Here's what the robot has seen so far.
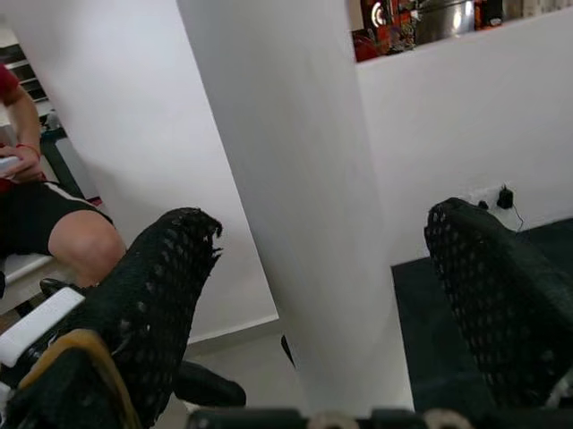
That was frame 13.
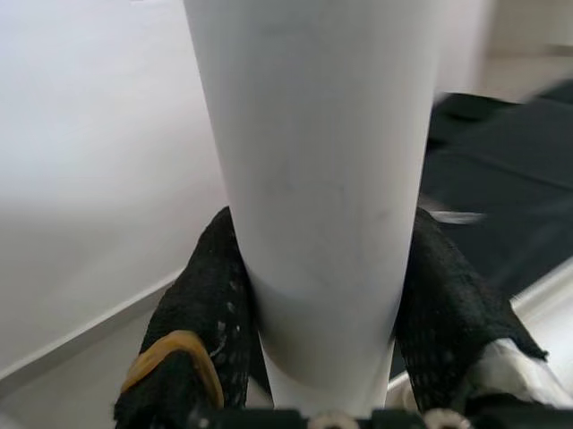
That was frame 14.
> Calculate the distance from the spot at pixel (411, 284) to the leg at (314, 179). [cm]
Approx. 3 cm.
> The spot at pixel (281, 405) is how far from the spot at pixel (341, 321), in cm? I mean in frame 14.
Approx. 4 cm.
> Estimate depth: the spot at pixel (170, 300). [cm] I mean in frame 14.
Approx. 6 cm.
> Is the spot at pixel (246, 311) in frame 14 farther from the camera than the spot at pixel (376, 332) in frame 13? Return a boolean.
False
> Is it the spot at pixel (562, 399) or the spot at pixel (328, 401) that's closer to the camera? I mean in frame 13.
The spot at pixel (562, 399).
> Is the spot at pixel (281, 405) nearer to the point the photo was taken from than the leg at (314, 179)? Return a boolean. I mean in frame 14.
False
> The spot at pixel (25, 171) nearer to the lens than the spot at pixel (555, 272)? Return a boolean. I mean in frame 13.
False
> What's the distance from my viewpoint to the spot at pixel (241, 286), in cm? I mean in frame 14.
Approx. 7 cm.
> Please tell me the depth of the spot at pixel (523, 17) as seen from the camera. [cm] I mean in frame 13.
Approx. 91 cm.
